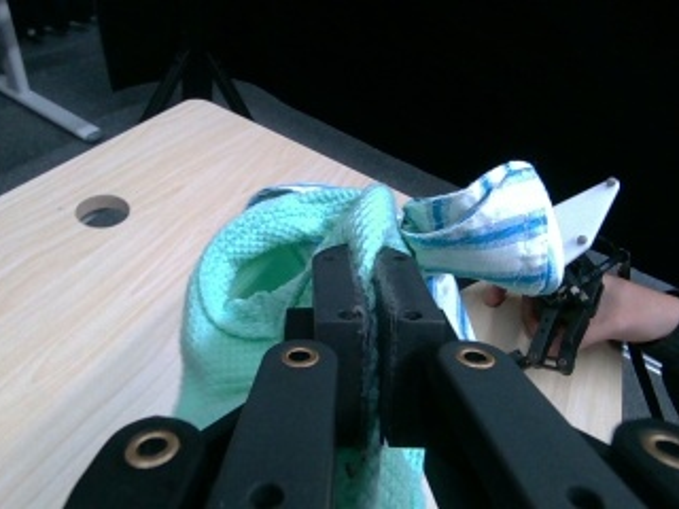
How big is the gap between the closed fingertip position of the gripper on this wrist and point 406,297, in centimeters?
2.9

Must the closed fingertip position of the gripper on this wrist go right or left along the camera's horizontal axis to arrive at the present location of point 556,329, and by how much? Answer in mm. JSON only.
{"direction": "right", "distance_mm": 175}

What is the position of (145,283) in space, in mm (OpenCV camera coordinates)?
(-171, 25, 395)

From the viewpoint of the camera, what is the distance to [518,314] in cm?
47.6

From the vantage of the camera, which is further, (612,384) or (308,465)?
(612,384)

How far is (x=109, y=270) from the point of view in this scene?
39.6cm

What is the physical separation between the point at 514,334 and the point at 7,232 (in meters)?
0.485

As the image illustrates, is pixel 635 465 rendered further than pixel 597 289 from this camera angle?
No

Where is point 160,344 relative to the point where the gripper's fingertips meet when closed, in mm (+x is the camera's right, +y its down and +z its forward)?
(-148, 65, 245)

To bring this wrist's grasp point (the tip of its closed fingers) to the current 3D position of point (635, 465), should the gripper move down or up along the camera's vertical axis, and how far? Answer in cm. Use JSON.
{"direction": "down", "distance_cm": 1.8}

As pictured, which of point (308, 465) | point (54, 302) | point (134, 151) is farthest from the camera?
point (134, 151)

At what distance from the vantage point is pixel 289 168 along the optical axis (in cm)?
56.2

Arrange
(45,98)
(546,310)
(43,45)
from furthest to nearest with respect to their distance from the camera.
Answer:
(43,45), (45,98), (546,310)

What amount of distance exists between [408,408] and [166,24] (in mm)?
1731

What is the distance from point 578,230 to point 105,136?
5.376 feet

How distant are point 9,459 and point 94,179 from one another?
0.289m

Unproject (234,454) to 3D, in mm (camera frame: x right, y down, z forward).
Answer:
(-12, 23, 52)

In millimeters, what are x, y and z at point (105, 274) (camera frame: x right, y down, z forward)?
(-205, 18, 391)

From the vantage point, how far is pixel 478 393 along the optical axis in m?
0.064

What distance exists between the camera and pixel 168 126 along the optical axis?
0.566m

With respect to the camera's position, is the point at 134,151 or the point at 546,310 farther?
the point at 134,151

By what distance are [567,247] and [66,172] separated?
48.1 cm

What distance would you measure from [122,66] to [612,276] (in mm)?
1574

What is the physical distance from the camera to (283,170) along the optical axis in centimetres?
55.7

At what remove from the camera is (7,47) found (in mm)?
1471

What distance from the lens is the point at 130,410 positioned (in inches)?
12.51

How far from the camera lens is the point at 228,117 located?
0.609 metres
